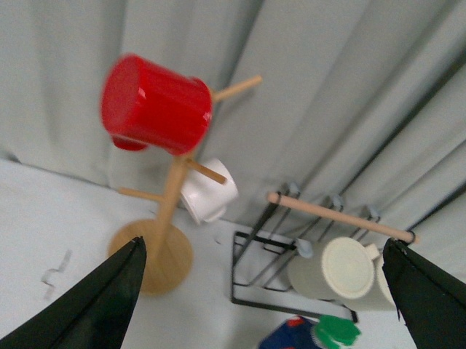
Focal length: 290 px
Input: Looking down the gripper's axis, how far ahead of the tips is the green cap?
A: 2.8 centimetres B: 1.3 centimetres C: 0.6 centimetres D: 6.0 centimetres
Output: D
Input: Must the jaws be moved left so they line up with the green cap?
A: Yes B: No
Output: B
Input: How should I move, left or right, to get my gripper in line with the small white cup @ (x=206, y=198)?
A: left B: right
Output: A
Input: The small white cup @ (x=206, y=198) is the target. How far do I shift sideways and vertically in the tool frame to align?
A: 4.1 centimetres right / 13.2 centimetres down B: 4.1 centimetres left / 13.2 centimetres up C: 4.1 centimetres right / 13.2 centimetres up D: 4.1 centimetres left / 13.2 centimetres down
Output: D
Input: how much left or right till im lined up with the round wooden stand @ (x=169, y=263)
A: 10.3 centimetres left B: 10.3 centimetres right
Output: A
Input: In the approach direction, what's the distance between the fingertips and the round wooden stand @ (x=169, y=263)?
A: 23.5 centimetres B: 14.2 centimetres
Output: A
